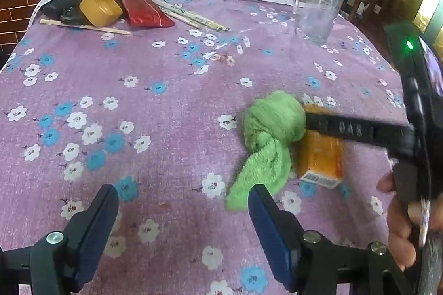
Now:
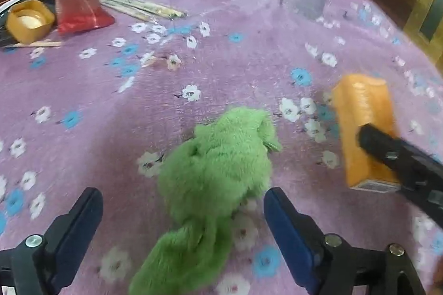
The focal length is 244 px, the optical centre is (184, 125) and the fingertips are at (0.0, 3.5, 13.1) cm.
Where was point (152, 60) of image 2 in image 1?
[218, 56]
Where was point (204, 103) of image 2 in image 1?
[255, 89]
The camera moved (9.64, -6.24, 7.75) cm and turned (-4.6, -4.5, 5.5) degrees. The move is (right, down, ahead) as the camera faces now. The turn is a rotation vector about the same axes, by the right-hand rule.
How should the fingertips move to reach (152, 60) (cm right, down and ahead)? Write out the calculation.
Same point in image 1: (218, 56)
Lens distortion: small
With the camera's turn undone = (218, 56) rotated by (4.6, 4.5, -5.5) degrees = (231, 29)
Disparity in x = 231 - 152 = 79 px
Pixels from centre = 231 - 184 = 47 px
Depth = (focal length * move right - pixels from centre * move ahead) / disparity = (244 * 9.64 - 47 * 7.75) / 79 = (2352.16 - 364.25) / 79 = 1987.91 / 79 = 25.2 cm
Right of the camera ≈ -3.3 cm
Down from the camera ≈ -6.9 cm
Offset = (right, down, depth) - fingertips = (-3.3, -6.9, 25.2) - (0.0, 3.5, 13.1) = (-3.3, -10.4, 12.1) cm
Between the fingers? no
